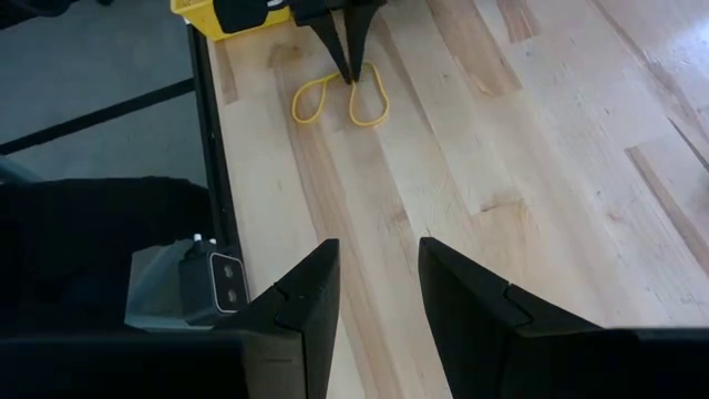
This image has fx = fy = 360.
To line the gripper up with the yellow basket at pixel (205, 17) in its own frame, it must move 9.7 centimeters up.
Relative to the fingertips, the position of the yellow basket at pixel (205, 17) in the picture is higher.
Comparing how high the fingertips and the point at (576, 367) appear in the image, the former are higher.
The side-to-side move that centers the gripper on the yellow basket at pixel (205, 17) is 15.6 centimeters to the left.
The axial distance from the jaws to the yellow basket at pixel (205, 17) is 29.4 centimeters.
